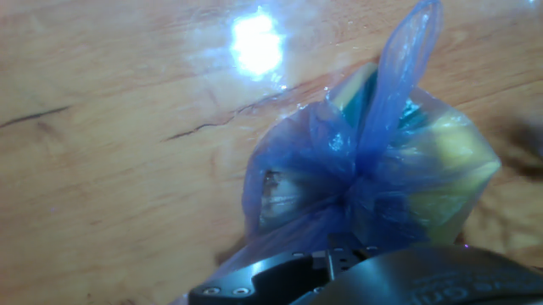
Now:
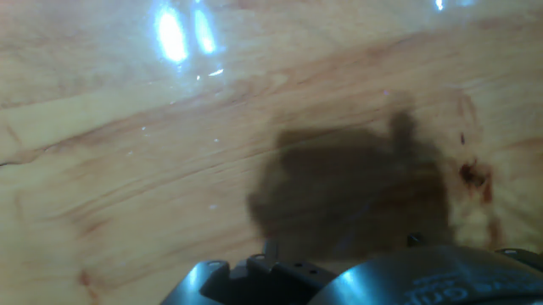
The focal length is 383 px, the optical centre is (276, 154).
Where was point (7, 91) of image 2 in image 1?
[209, 57]
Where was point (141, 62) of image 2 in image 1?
[329, 25]
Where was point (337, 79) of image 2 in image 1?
[516, 34]
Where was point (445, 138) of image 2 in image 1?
out of view
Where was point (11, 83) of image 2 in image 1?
[213, 49]
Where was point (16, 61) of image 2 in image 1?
[218, 28]
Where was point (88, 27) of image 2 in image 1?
out of view
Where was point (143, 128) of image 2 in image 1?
[328, 89]
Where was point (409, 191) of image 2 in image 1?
out of view
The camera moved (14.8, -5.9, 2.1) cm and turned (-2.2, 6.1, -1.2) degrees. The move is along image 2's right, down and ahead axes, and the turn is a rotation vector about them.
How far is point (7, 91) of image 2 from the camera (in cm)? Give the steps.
Match in image 1: (209, 57)
Lens distortion: small
Corrected for the turn = (209, 57) rotated by (2.2, -6.1, 1.2) degrees = (167, 37)
Disparity in x = 167 - 7 = 160 px
Pixels from centre = 167 - 276 = -109 px
Depth = (focal length * move right - pixels from centre * move ahead) / disparity = (383 * 14.8 - (-109) * 2.1) / 160 = (5668.4 - (-228.9)) / 160 = 5897.3 / 160 = 36.9 cm
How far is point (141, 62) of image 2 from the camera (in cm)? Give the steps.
Match in image 1: (329, 25)
Lens distortion: small
Corrected for the turn = (329, 25) rotated by (2.2, -6.1, 1.2) degrees = (291, 10)
Disparity in x = 291 - 141 = 150 px
Pixels from centre = 291 - 276 = 15 px
Depth = (focal length * move right - pixels from centre * move ahead) / disparity = (383 * 14.8 - 15 * 2.1) / 150 = (5668.4 - 31.5) / 150 = 5636.9 / 150 = 37.6 cm
